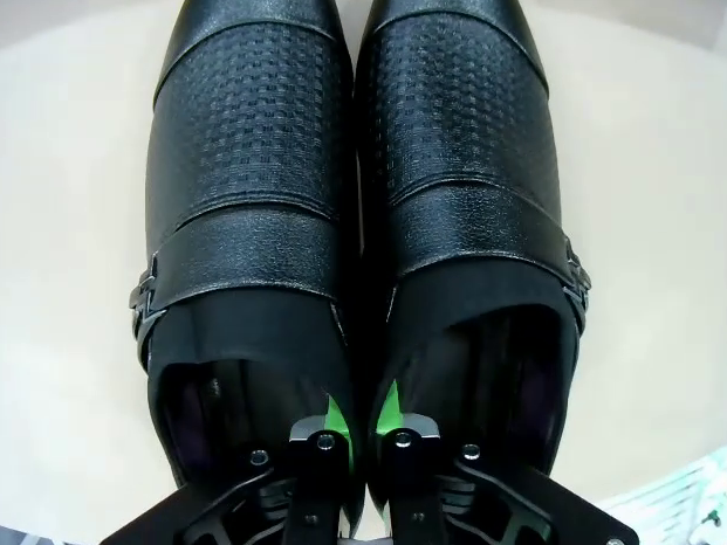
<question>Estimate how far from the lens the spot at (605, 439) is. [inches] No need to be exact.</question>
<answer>approx. 9 in</answer>
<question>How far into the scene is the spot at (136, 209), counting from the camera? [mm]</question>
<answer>approx. 182 mm</answer>
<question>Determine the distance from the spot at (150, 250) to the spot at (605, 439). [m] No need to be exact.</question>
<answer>approx. 0.28 m</answer>
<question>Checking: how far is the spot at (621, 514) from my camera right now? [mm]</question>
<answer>approx. 432 mm</answer>
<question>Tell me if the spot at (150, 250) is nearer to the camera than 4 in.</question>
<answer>nope</answer>
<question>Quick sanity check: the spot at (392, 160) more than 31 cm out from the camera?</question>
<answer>nope</answer>
